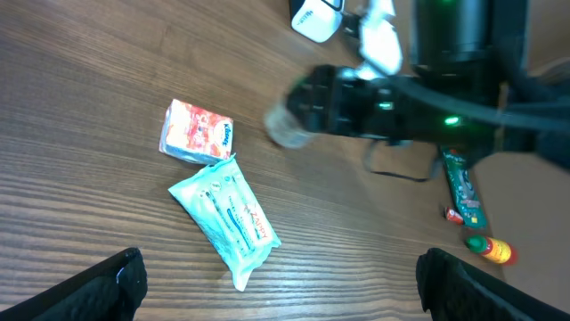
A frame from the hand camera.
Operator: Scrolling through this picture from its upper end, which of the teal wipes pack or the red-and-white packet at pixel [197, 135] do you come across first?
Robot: the red-and-white packet
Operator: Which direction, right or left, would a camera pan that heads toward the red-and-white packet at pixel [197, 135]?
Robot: left
